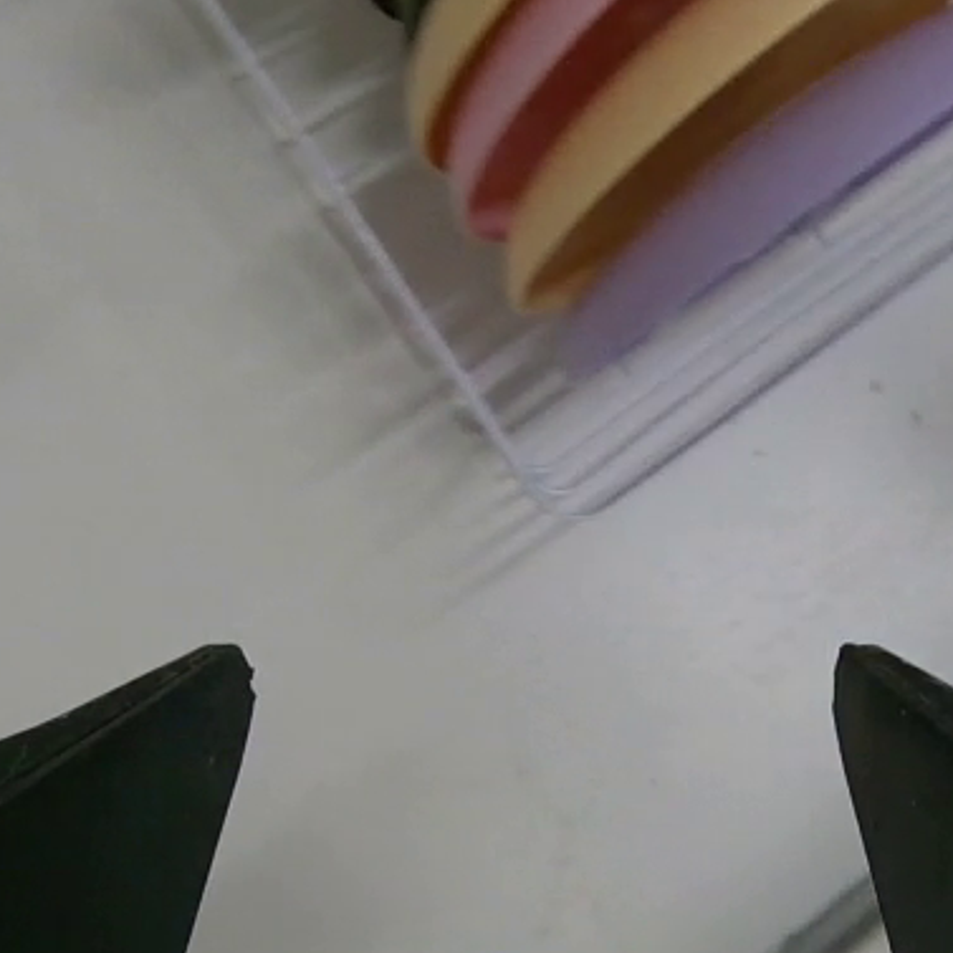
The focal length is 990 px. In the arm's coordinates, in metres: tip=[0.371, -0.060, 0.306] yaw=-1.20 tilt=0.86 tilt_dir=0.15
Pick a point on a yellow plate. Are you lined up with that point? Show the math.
Yellow plate: at (805, 3)
Spot straight below the gripper: (395, 563)
Offset right in the picture ~ 0.088 m
Offset up in the picture ~ 0.148 m
Picture right, in the arm's axes = (cos(yaw), sin(yaw)) = (cos(-1.20), sin(-1.20)) = (0.362, -0.932)
Picture up, in the arm's axes = (-sin(yaw), cos(yaw)) = (0.932, 0.362)
Move = offset right * picture right + offset up * picture up = 0.088 * (0.362, -0.932) + 0.148 * (0.932, 0.362) = (0.170, -0.028) m
Target = tip + move = (0.371, -0.060) + (0.170, -0.028) = (0.541, -0.088) m
Distance to move = sqrt(0.170**2 + (-0.028)**2) = 0.172 m
Lined up (within 0.02 m)? 0.172 >= 0.02, so no
